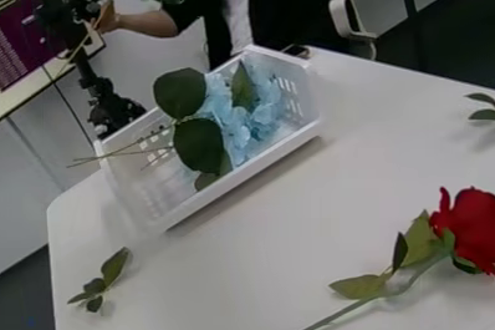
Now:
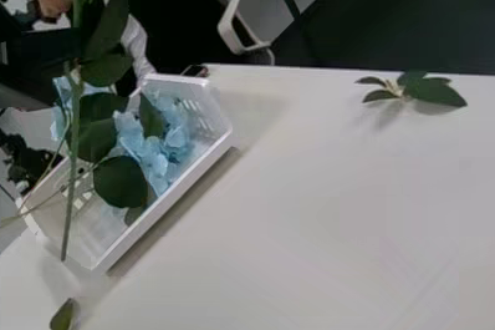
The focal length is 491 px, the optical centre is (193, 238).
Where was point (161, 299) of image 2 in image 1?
[214, 269]
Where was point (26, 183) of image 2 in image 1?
[105, 128]
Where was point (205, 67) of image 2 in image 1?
[307, 50]
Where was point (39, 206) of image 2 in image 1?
[114, 152]
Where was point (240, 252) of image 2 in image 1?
[304, 241]
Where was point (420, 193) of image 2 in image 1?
out of view
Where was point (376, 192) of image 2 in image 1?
hidden
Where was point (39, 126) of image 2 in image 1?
[126, 75]
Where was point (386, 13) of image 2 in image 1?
out of view
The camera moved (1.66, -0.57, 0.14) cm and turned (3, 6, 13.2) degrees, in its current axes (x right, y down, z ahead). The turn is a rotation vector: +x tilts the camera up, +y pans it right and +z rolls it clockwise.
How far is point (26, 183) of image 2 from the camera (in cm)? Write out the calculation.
In image 1: (105, 128)
Lens distortion: small
Corrected for the turn = (105, 128) rotated by (-3, -6, -13.2) degrees = (32, 181)
Disparity in x = 32 - 26 = 6 px, too small to triangulate
Depth: about 119.3 cm
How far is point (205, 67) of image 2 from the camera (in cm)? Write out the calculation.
In image 1: (307, 50)
Lens distortion: small
Corrected for the turn = (307, 50) rotated by (-3, -6, -13.2) degrees = (211, 67)
Disparity in x = 211 - 205 = 6 px, too small to triangulate
Depth: about 114.7 cm
